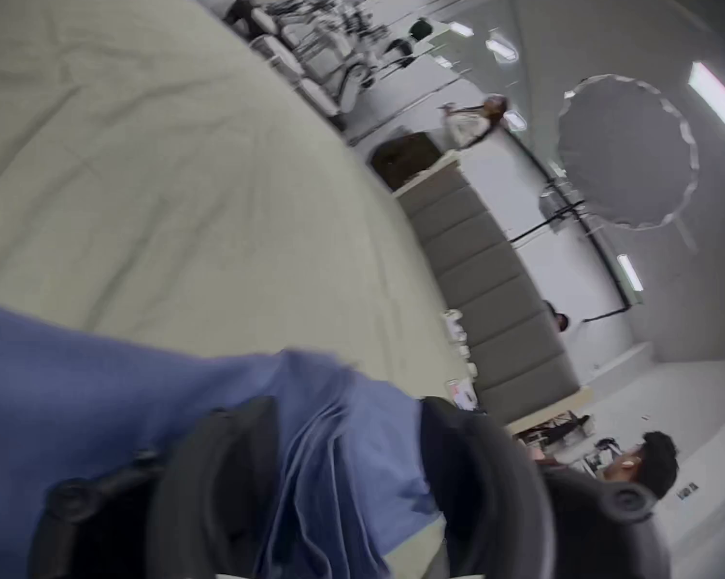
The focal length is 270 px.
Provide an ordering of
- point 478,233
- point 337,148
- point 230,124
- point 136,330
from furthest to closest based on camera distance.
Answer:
point 478,233, point 337,148, point 230,124, point 136,330

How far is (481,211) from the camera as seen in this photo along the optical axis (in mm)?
1036

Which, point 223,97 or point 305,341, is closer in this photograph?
point 305,341

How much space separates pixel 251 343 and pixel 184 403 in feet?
0.24

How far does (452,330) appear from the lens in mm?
835

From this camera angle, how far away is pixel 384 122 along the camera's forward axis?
299.2cm

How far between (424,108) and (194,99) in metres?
3.29

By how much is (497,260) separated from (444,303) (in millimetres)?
262

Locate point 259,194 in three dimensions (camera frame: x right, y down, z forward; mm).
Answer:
(-108, -100, 264)

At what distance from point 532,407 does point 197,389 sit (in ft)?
3.30

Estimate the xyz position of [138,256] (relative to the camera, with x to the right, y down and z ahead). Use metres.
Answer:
(-0.126, -0.018, 0.120)

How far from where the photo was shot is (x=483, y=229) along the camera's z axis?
39.96 inches

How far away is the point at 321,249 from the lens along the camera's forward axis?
0.34 m

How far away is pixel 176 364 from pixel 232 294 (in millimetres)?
76

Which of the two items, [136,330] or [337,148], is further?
[337,148]

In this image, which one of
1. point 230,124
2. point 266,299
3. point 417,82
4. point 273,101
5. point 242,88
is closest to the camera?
point 266,299

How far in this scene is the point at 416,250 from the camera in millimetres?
1019

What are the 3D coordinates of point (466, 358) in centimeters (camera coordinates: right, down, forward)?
(36.7, 24.5, 91.0)

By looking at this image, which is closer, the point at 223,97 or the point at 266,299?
the point at 266,299

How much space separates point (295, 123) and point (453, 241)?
778mm

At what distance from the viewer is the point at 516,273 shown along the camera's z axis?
0.92 meters

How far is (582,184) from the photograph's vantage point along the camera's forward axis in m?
1.04

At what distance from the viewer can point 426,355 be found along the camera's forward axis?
52.8 centimetres
